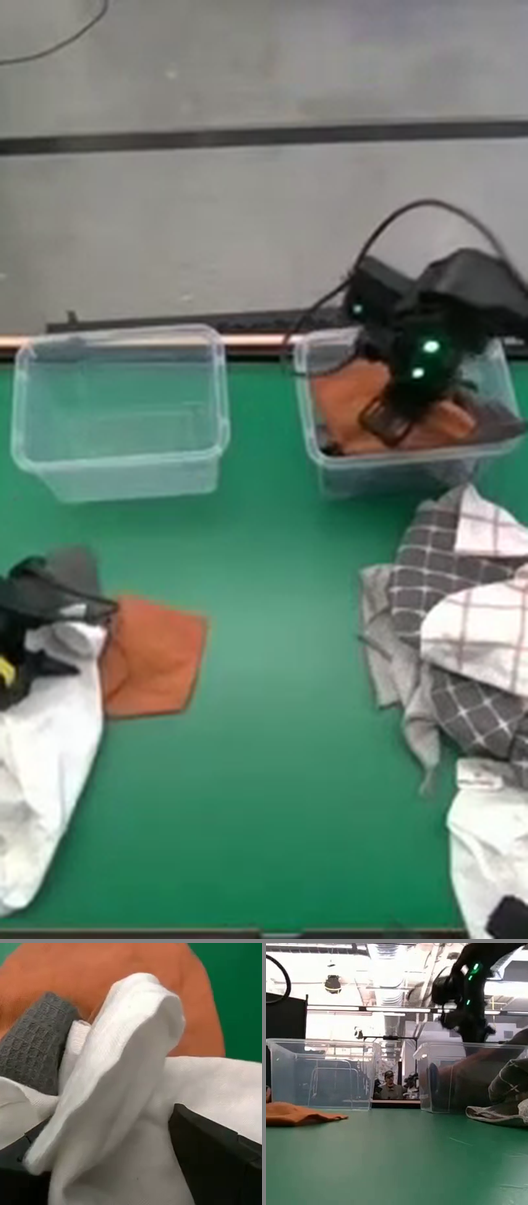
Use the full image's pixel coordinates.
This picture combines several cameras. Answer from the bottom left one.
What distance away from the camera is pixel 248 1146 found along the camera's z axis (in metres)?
0.071

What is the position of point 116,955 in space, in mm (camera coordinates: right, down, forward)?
(-10, -83, 166)

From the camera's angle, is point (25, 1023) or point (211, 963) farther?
point (211, 963)

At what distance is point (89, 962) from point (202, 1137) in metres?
0.133

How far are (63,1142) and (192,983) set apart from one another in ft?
0.506

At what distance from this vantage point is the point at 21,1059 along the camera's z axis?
0.096 meters

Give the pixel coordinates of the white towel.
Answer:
(112,1088)

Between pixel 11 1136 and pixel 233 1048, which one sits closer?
pixel 11 1136

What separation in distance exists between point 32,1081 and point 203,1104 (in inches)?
3.24

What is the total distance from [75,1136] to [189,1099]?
0.064m

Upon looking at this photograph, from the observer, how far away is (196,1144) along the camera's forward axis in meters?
0.084

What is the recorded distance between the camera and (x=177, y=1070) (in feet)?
0.397

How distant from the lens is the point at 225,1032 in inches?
7.22

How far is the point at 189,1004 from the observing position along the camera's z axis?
173 millimetres

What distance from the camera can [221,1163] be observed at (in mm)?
71

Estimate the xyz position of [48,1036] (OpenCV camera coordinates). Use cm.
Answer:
(-3.8, -1.7, 10.4)

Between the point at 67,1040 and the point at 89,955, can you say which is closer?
the point at 67,1040

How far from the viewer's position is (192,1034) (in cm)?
16.5
